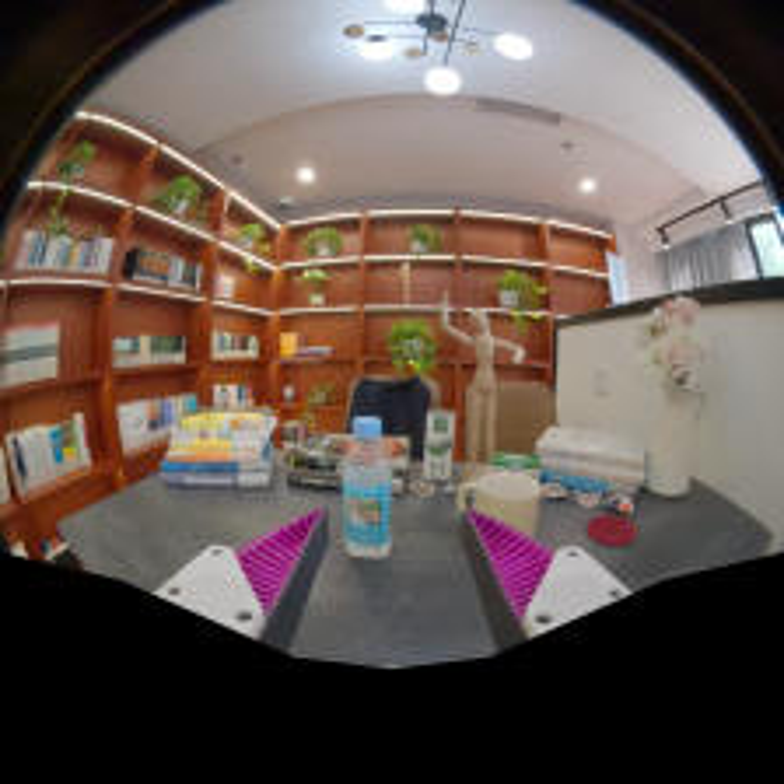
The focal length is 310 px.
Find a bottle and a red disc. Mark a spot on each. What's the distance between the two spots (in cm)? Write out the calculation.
Bottle: at (365, 470), depth ~ 32.6 cm
Red disc: at (607, 530), depth ~ 32.9 cm
Difference across the image ~ 36.5 cm
Depth difference = 32.9 - 32.6 = 0.3 cm
Total distance = sqrt(difference across the image**2 + depth difference**2) = sqrt(36.5**2 + 0.3**2) = 36.5 cm
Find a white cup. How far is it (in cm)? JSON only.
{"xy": [505, 488], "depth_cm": 37.4}
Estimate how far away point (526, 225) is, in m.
2.327
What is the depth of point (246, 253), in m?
2.072
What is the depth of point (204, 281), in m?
1.747
